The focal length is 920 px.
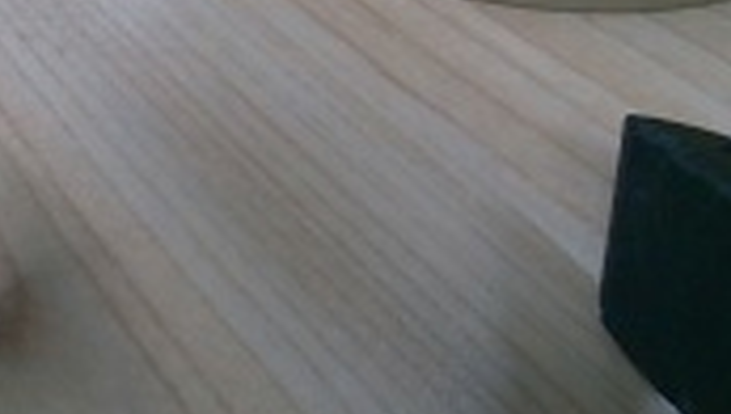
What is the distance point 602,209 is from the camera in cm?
11.7

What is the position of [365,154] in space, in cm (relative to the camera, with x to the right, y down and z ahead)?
(0.0, -0.7, 11.5)

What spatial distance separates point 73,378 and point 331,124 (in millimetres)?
44

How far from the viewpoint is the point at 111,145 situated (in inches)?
4.35

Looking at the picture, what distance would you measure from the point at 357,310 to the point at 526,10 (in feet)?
0.161

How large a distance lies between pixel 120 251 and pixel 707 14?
8.5 centimetres

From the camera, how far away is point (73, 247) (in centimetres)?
10.5

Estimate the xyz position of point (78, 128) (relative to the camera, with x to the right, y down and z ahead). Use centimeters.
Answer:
(-3.6, -1.0, 11.1)

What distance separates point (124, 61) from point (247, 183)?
0.93 inches

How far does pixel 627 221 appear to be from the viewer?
0.296 feet

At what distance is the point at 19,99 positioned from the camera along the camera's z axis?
11.1cm

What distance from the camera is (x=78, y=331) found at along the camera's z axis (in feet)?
0.331

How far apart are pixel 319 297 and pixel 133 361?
0.022m

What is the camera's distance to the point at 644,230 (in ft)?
0.288

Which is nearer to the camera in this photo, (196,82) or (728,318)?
(728,318)

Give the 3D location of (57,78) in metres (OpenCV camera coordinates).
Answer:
(-0.040, -0.016, 0.113)

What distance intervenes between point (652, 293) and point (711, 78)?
50 mm

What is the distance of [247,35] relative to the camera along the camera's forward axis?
120mm

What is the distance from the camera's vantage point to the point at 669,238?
84 millimetres
